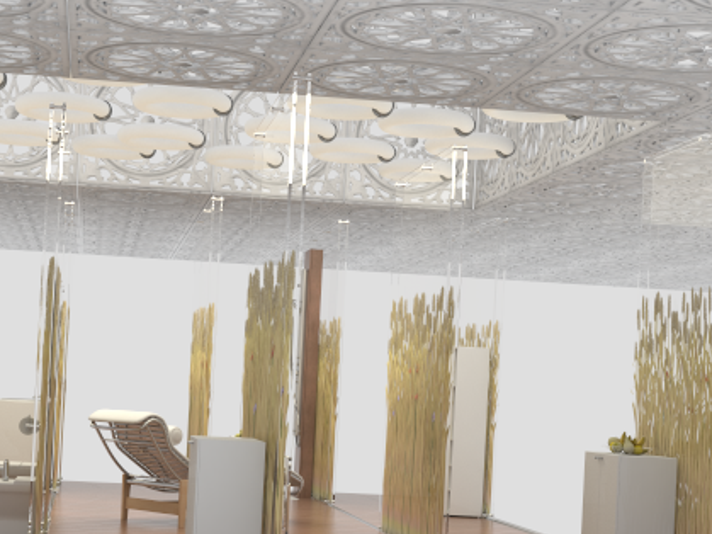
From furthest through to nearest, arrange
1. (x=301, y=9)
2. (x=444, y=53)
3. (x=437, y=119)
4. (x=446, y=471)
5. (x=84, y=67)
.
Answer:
1. (x=437, y=119)
2. (x=446, y=471)
3. (x=84, y=67)
4. (x=444, y=53)
5. (x=301, y=9)

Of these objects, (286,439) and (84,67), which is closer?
(286,439)

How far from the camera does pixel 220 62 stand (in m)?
8.38

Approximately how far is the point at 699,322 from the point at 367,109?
3.22 meters

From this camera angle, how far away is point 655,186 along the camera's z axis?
31.5 ft

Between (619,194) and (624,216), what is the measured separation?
147 cm

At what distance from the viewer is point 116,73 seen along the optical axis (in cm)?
879

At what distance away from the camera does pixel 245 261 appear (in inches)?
818

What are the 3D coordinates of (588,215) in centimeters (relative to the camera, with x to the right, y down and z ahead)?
(215, -47, 1424)

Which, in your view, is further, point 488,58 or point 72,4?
point 488,58

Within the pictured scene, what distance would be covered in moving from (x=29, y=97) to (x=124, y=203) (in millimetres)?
3860

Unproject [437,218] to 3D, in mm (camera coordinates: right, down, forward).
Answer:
(526, -310, 9903)

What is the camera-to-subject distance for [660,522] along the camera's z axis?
8.83 metres

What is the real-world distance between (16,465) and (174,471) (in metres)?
1.28

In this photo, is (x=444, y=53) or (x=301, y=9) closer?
(x=301, y=9)

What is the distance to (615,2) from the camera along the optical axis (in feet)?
22.5

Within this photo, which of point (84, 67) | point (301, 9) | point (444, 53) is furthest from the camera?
point (84, 67)

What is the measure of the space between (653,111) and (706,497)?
2.36 metres

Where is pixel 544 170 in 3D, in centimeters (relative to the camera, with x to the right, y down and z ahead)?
(150, -76, 1223)

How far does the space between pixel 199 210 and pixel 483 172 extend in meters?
2.96

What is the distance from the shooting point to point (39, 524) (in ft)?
28.6

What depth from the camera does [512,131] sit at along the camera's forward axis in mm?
13234

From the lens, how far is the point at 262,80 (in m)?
8.86
